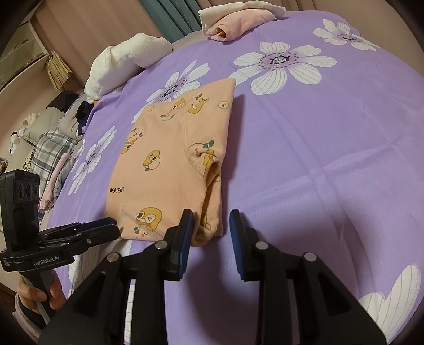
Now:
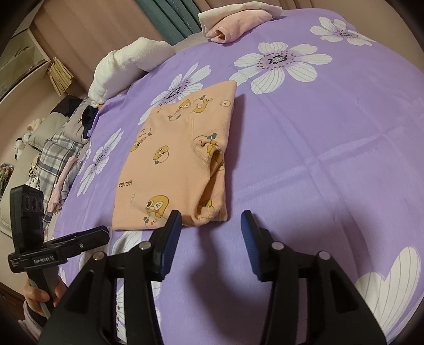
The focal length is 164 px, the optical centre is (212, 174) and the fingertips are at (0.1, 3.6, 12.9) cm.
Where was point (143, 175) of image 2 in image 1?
[134, 182]
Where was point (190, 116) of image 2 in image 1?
[184, 117]
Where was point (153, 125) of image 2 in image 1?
[145, 124]
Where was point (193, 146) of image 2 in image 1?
[187, 154]
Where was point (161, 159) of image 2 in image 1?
[152, 166]
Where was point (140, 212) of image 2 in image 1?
[131, 221]
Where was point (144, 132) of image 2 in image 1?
[135, 132]
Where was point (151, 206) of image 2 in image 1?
[142, 218]
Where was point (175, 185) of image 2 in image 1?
[169, 198]
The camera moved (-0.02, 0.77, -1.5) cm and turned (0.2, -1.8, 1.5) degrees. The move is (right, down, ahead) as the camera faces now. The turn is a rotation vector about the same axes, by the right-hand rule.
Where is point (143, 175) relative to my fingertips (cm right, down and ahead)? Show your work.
In image 1: (134, 182)
Lens distortion: small
Without the rotation = (134, 182) rotated by (-0.2, 1.8, -1.5) degrees = (140, 184)
Parallax in y = 184 − 175 = 9 px, too small to triangulate
Depth ≈ 18.6 cm
Right of the camera ≈ -8.3 cm
Down from the camera ≈ 0.2 cm
Offset = (right, down, depth) − fingertips = (-8.3, 0.2, 18.6) − (0.1, 3.6, 12.9) = (-8.4, -3.4, 5.7) cm
Between the fingers? no
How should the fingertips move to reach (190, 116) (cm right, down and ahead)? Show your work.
In image 1: (184, 117)
Lens distortion: small
Without the rotation = (184, 117) rotated by (-0.2, 1.8, -1.5) degrees = (188, 119)
Parallax in y = 119 − 116 = 3 px, too small to triangulate
Depth ≈ 20.4 cm
Right of the camera ≈ -2.9 cm
Down from the camera ≈ -7.6 cm
Offset = (right, down, depth) − fingertips = (-2.9, -7.6, 20.4) − (0.1, 3.6, 12.9) = (-3.0, -11.2, 7.5) cm
Between the fingers? no
